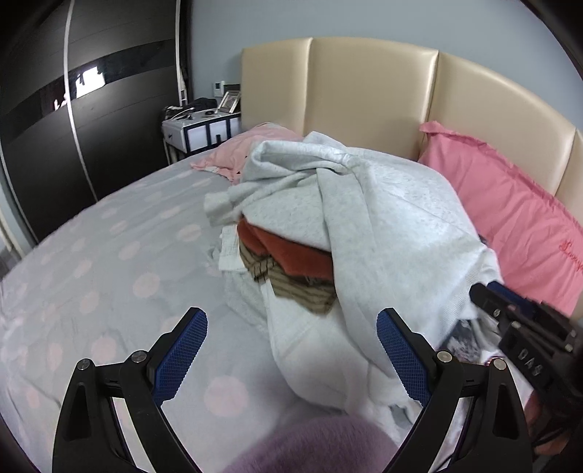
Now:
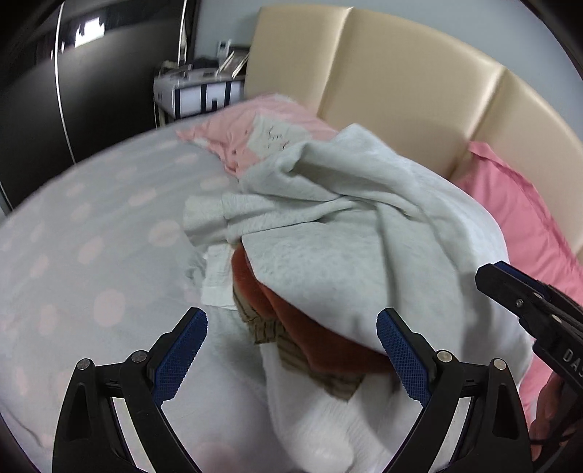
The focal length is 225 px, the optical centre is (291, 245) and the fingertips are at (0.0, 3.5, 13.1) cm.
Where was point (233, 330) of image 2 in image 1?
[243, 287]
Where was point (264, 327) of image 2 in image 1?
[260, 265]
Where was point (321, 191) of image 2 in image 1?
[282, 169]
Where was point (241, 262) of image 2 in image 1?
[242, 226]
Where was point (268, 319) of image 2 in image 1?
[261, 258]
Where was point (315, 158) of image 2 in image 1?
[272, 149]
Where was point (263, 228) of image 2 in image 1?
[254, 200]
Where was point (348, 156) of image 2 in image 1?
[291, 144]
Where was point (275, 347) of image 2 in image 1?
[269, 281]
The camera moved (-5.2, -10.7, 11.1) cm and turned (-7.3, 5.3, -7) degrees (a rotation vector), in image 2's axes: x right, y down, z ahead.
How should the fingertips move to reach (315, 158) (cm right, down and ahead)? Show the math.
Match in image 1: (272, 149)
Lens distortion: small
Corrected for the turn = (272, 149) rotated by (7.3, -5.3, 7) degrees = (264, 109)
Disparity in x = 264 - 315 = -51 px
Pixels from centre = 264 - 291 = -27 px
Depth = (focal length · move right - pixels from centre · move ahead) / disparity = (225 · (-5.2) - (-27) · 11.1) / (-51) = (-1170 - (-299.7)) / (-51) = -870.3 / (-51) = 17.1 cm
Right of the camera ≈ 1.9 cm
Down from the camera ≈ -7.0 cm
From the fingertips = (right, down, depth) - fingertips = (1.9, -7.0, 17.1) - (0.0, 3.5, 13.1) = (1.9, -10.5, 4.0) cm
Between the fingers? no
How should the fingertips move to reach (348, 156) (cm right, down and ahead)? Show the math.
Match in image 1: (291, 144)
Lens distortion: small
Corrected for the turn = (291, 144) rotated by (7.3, -5.3, 7) degrees = (284, 107)
Disparity in x = 284 - 348 = -64 px
Pixels from centre = 284 - 291 = -7 px
Depth = (focal length · move right - pixels from centre · move ahead) / disparity = (225 · (-5.2) - (-7) · 11.1) / (-64) = (-1170 - (-77.7)) / (-64) = -1092.3 / (-64) = 17.1 cm
Right of the camera ≈ 4.7 cm
Down from the camera ≈ -7.3 cm
From the fingertips = (right, down, depth) - fingertips = (4.7, -7.3, 17.1) - (0.0, 3.5, 13.1) = (4.7, -10.8, 4.0) cm
Between the fingers? no
